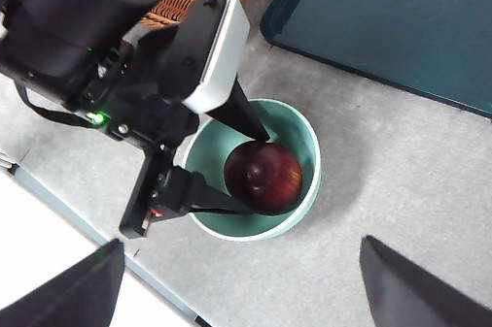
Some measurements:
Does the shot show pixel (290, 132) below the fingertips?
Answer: No.
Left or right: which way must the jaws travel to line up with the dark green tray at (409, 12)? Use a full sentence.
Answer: To line up with the dark green tray at (409, 12), the gripper must shift right.
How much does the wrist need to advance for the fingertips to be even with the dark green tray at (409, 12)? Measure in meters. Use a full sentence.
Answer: Looking down the gripper's axis, the fingertips are behind the dark green tray at (409, 12) by 0.312 meters.
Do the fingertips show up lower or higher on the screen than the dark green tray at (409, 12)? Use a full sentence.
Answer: In the frame, the fingertips appear lower than the dark green tray at (409, 12).
